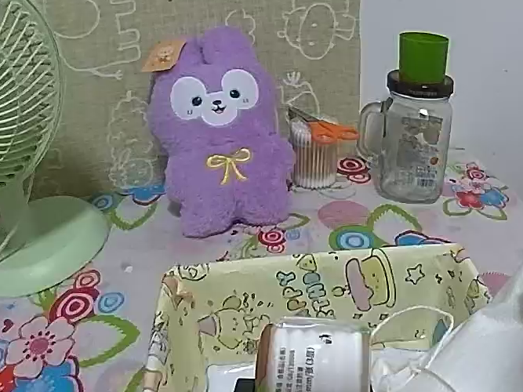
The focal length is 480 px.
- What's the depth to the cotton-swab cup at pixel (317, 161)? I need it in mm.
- ~539 millimeters
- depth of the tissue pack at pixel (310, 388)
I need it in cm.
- ~9 centimeters
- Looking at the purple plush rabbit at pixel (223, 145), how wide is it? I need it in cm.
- ~12 centimeters
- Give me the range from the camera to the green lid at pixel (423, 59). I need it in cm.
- ~44 centimeters
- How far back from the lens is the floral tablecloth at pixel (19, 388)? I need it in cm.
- ~33 centimeters
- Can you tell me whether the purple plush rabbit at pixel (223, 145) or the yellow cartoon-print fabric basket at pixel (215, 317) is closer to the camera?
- the yellow cartoon-print fabric basket
